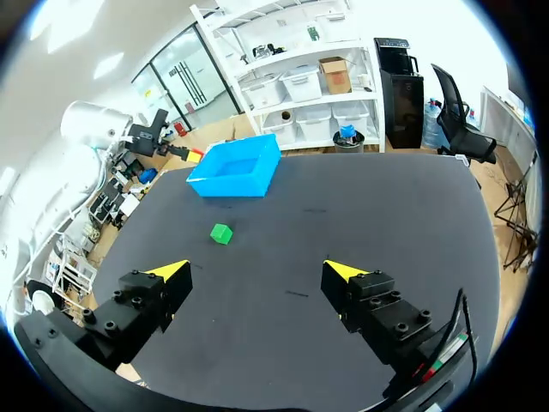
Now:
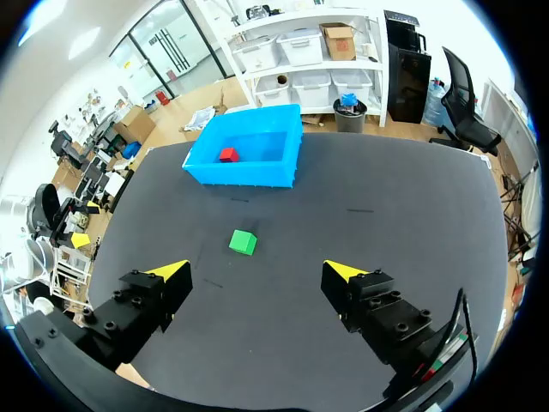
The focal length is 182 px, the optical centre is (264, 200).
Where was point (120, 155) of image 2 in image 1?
[137, 179]
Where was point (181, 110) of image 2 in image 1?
[197, 142]
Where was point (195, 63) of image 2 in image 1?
[211, 98]
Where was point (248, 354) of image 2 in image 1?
[211, 324]
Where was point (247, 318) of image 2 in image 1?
[215, 293]
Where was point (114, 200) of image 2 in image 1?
[126, 218]
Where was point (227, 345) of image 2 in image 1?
[197, 316]
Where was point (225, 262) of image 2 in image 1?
[208, 250]
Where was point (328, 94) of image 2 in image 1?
[329, 128]
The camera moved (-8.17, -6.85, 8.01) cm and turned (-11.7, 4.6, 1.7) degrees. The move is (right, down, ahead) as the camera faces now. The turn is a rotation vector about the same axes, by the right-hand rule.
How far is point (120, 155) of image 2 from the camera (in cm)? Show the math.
Match in image 1: (137, 179)
Lens distortion: too large to triangulate
Estimated depth: about 281.0 cm
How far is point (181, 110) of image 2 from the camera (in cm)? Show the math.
Match in image 1: (197, 142)
Lens distortion: too large to triangulate
Estimated depth: about 265.8 cm
